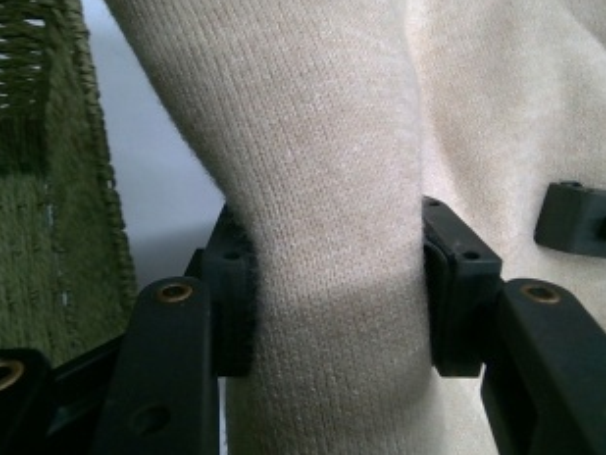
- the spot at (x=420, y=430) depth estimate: 8 centimetres.
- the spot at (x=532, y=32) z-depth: 14 centimetres.
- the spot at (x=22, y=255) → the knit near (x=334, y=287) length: 23 centimetres.
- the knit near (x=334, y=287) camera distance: 8 centimetres.
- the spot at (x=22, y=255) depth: 24 centimetres.
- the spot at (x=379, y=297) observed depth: 8 centimetres.
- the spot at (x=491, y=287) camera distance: 8 centimetres.
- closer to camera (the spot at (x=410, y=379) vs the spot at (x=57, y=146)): The spot at (x=410, y=379).
